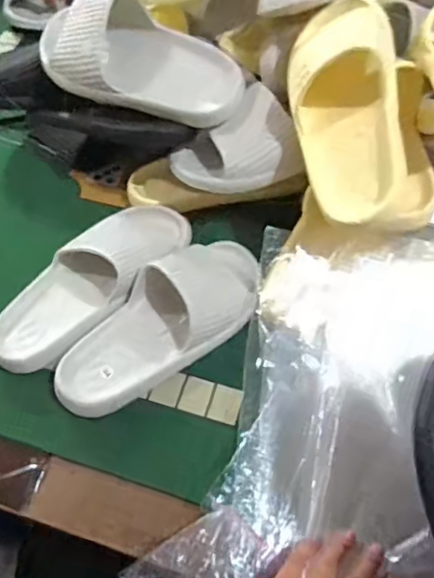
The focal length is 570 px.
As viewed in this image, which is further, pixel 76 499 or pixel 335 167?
pixel 335 167

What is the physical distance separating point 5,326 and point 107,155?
26.9cm

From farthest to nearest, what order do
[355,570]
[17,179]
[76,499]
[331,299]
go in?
[17,179], [331,299], [76,499], [355,570]

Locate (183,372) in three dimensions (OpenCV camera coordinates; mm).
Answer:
(-36, 87, 584)

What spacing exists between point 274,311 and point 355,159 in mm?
166

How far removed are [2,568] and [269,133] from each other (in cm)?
64.2

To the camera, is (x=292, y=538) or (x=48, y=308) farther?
(x=48, y=308)

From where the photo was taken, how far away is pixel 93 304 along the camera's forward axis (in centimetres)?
60.5

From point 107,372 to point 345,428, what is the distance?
23.6 centimetres

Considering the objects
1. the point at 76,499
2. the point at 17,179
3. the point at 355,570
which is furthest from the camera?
the point at 17,179

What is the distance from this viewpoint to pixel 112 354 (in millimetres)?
576

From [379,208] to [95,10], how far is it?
37.7cm

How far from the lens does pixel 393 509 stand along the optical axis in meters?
0.491

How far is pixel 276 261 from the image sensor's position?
614 mm

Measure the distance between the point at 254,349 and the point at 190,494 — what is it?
6.06 inches

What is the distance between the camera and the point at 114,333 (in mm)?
589

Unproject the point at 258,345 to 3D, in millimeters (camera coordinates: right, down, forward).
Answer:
(41, 58, 574)

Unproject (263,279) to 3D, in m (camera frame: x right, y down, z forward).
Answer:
(0.048, -0.009, 0.615)

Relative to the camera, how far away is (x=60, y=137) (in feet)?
2.489

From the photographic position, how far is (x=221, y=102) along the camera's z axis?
630 mm

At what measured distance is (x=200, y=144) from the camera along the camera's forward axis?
0.657 meters

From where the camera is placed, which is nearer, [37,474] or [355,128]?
[37,474]

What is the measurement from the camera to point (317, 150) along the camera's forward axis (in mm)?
585
